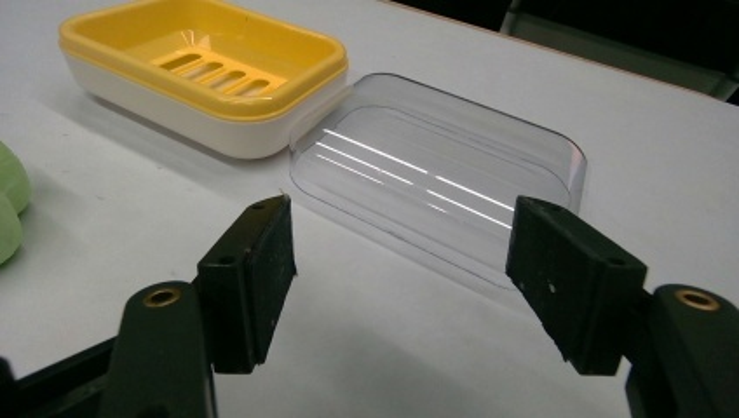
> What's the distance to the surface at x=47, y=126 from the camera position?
7.3 inches
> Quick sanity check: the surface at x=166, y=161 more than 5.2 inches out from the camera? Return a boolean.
true
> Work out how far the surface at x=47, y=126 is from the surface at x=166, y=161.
2.6 inches
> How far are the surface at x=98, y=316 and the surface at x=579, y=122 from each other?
11.1 inches
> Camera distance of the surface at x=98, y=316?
4.8 inches
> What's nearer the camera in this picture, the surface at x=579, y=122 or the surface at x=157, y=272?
the surface at x=157, y=272
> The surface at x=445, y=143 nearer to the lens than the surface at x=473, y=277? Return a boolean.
false
